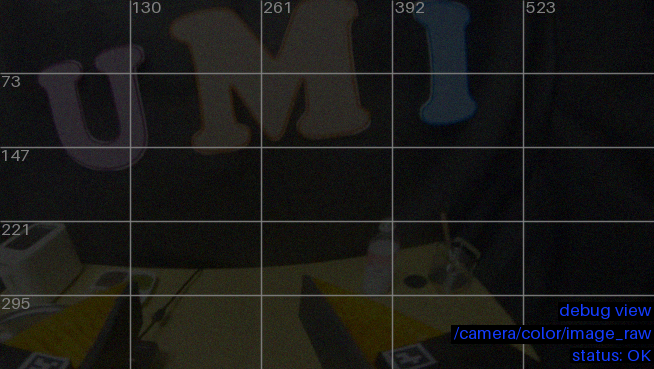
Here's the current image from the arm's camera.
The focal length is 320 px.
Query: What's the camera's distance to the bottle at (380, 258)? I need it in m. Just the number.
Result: 0.597
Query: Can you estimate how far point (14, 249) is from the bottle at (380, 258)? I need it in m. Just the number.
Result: 0.769
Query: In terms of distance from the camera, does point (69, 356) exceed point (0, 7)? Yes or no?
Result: no
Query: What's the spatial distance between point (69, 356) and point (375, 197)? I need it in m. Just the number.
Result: 0.689
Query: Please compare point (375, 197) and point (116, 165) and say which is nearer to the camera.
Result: point (116, 165)
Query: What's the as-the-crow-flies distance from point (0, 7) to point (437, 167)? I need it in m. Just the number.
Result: 1.107
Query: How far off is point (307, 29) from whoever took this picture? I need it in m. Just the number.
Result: 0.550
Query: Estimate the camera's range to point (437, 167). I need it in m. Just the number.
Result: 0.730
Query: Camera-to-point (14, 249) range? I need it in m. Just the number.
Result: 0.407
